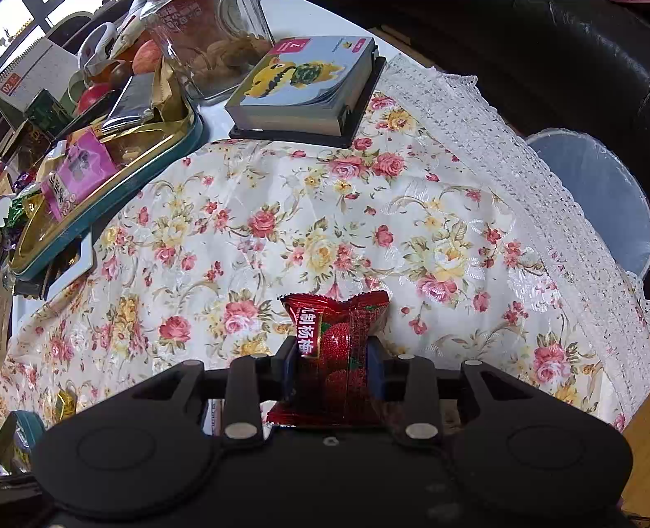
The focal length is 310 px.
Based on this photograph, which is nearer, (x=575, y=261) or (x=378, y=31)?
(x=575, y=261)

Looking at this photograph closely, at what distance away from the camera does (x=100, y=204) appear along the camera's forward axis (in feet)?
0.82

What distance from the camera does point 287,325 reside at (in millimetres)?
200

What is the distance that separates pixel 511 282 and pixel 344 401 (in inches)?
5.44

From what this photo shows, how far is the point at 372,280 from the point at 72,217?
30.3 centimetres

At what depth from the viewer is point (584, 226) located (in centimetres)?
18.0

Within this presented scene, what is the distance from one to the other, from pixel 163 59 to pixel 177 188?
188 mm

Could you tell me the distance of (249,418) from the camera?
61 mm

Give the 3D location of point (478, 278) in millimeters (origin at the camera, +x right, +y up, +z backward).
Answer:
(100, -9, -184)

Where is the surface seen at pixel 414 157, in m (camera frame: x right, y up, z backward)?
(0.071, 0.085, -0.229)

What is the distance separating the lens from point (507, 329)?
170 millimetres

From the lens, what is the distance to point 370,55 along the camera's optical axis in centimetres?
26.2

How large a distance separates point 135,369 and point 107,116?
303 mm

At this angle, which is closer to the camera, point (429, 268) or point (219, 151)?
point (429, 268)

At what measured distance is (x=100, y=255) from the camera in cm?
25.5

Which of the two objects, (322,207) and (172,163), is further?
(172,163)

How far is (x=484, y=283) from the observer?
183mm
